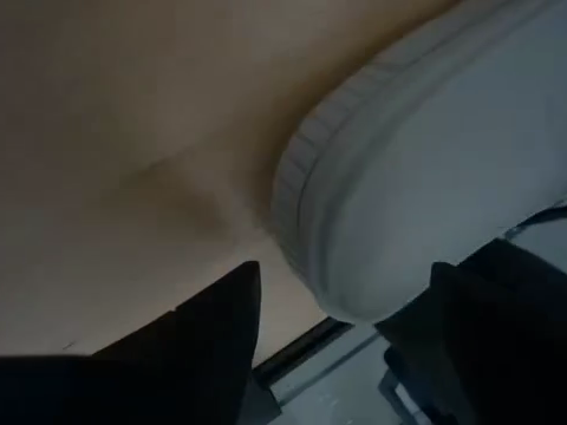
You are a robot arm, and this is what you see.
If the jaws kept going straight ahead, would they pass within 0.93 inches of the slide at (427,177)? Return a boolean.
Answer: False
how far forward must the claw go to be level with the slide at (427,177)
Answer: That'd be 0.5 inches.
